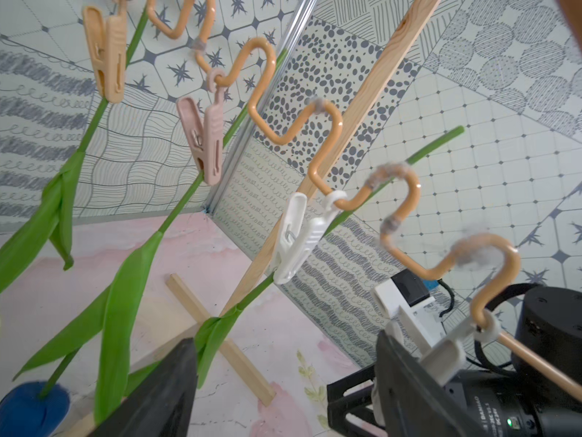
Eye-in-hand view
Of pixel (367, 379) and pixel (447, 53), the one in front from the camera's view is pixel (367, 379).
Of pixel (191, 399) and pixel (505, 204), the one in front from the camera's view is pixel (191, 399).
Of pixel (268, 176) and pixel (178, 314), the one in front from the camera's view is pixel (178, 314).
